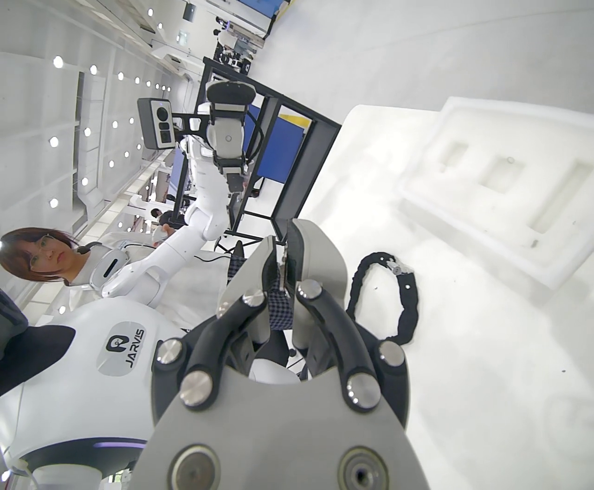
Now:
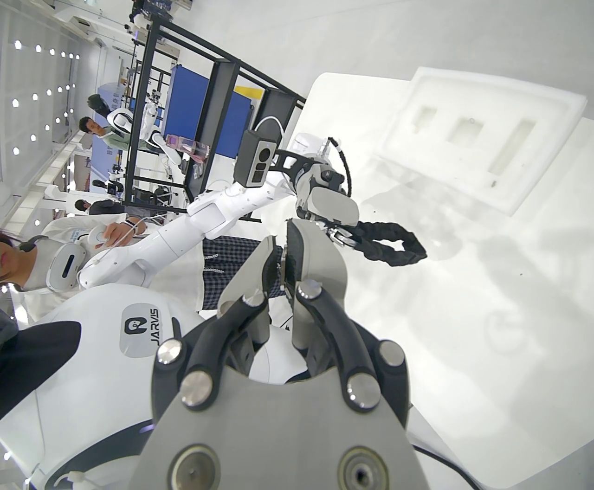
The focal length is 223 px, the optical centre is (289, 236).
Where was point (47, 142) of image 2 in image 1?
[137, 159]
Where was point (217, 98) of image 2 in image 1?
[264, 125]
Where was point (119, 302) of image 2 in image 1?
[113, 317]
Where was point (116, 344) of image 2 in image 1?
[94, 359]
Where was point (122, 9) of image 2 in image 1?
[207, 48]
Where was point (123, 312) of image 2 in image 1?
[112, 329]
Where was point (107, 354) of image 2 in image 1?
[85, 365]
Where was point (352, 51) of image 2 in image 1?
[406, 79]
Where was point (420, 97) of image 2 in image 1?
[450, 131]
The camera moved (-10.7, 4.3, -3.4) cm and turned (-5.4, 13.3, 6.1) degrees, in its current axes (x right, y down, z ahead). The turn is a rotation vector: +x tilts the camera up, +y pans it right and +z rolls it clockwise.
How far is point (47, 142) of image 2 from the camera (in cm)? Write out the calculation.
Same point in image 1: (137, 159)
Lens distortion: too large to triangulate
Depth by eye ≈ 435.0 cm
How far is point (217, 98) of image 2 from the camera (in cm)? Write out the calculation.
Same point in image 1: (264, 125)
Lens distortion: small
With the camera's turn undone = (264, 125) rotated by (5.4, -13.3, -6.1) degrees = (191, 96)
Shift in x = 191 - 217 = -26 px
Pixels from centre = 191 - 289 = -98 px
Depth = (focal length · move right - pixels from centre · move ahead) / shift = (223 · (-10.7) - (-98) · (-3.4)) / (-26) = (-2386.1 - 333.2) / (-26) = -2719.3 / (-26) = 104.6 cm
